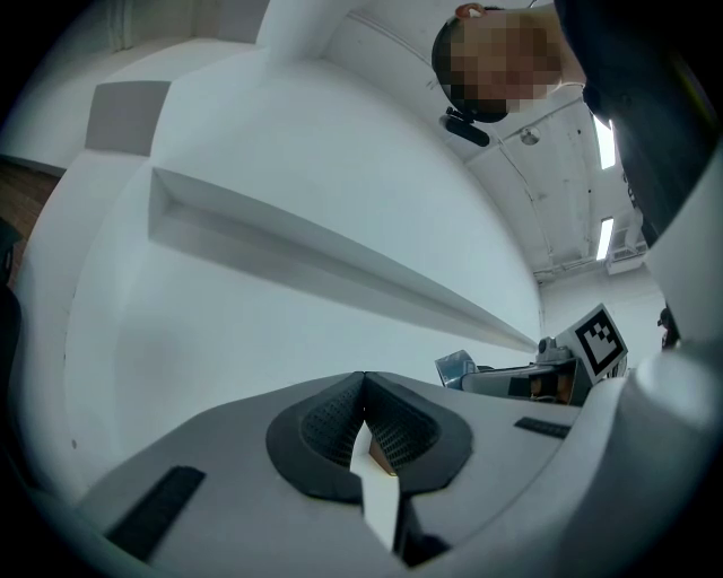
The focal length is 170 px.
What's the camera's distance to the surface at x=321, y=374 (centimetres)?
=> 51.5 centimetres
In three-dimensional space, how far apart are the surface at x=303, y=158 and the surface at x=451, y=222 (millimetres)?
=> 812 millimetres
